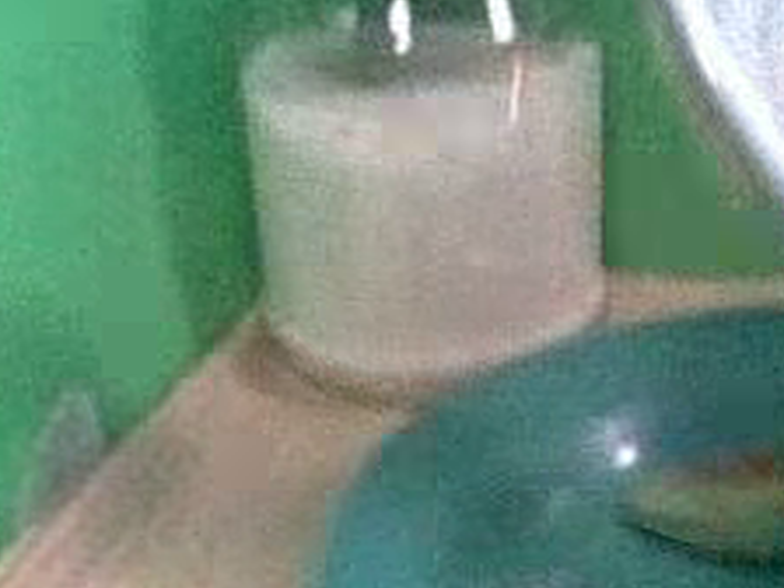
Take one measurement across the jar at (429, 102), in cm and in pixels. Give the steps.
True span ≈ 10.5 cm
Edge pixels: (250, 118), (596, 89)
Apparent span = √((596 - 250)² + (118 - 89)²) = 347 px
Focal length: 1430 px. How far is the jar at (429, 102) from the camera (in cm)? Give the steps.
Depth = focal length · true span / apparent span = 1430 · 10.5 / 347 = 43.3 cm
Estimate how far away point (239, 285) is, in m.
0.484
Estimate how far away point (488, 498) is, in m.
0.348
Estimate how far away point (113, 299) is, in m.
0.426
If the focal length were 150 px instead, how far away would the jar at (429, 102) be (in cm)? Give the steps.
Depth = focal length · true span / apparent span = 150 · 10.5 / 347 = 4.5 cm
